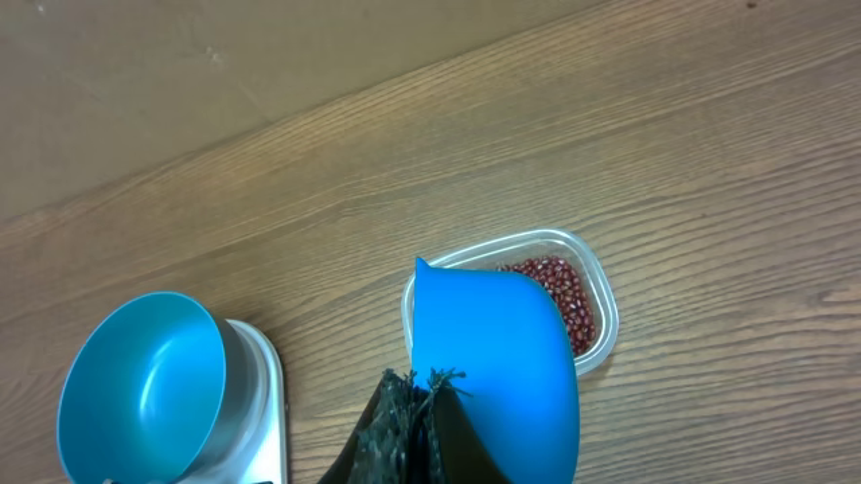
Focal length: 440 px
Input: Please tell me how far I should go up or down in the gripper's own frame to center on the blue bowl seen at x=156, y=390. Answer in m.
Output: down: 0.243 metres
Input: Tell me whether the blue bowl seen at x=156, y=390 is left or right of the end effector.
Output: left
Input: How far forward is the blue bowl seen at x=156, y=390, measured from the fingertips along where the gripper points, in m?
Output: about 0.254 metres
